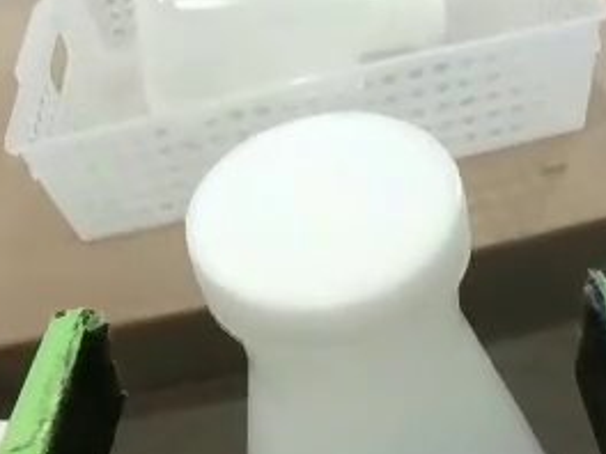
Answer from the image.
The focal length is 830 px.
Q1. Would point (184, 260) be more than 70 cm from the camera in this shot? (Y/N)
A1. N

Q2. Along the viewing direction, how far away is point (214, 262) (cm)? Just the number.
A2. 14.2

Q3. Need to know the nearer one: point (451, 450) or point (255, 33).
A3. point (451, 450)

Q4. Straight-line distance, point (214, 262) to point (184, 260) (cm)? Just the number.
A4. 25.9

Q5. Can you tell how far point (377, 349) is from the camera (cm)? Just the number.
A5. 14.3

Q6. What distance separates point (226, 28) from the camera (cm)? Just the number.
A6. 42.2

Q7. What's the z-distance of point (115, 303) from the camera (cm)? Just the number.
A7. 38.7

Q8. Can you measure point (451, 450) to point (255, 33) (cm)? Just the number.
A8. 30.0

